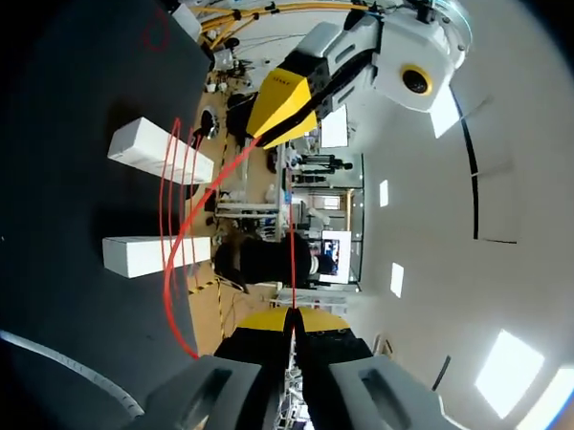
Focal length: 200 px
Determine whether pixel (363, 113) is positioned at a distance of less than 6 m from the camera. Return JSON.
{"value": true}
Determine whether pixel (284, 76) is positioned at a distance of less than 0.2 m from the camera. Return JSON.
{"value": true}
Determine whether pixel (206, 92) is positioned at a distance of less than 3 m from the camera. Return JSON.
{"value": true}
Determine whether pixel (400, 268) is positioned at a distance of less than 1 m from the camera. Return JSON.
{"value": false}
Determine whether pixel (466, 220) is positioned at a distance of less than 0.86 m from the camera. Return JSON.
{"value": false}
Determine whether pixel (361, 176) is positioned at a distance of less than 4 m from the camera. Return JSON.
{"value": false}
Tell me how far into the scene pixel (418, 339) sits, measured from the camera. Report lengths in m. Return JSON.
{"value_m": 1.94}
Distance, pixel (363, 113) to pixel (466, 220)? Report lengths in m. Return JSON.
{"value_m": 3.07}
